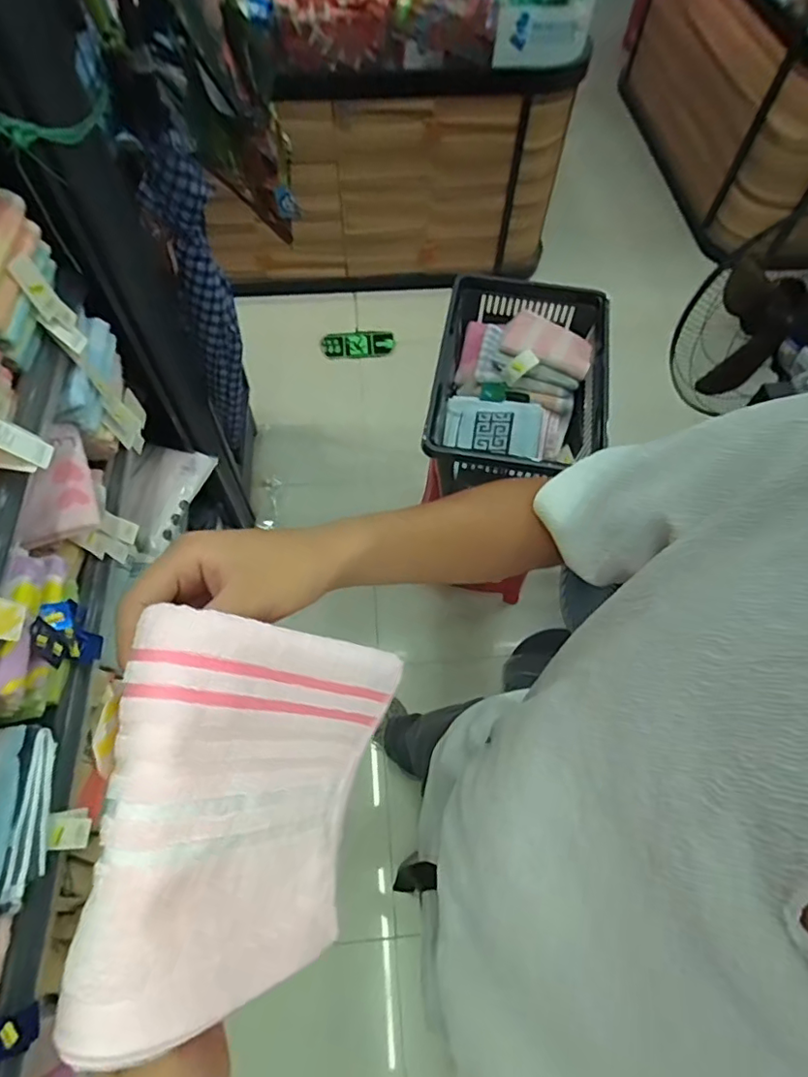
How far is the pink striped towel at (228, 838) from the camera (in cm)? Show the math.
Endpoints: (237, 615), (132, 1066)
True size ≈ 23.8 cm
Apparent size = √((237 - 132)² + (1066 - 615)²) = 463 px
Focal length ≈ 570 px
Distance = focal length × true size / apparent size = 570 × 23.8 / 463 = 29.3 cm
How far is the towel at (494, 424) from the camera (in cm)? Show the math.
Endpoints: (444, 420), (544, 434)
True size ≈ 21.2 cm
Apparent size = √((544 - 444)² + (434 - 420)²) = 101 px
Distance = focal length × true size / apparent size = 570 × 21.2 / 101 = 119.6 cm
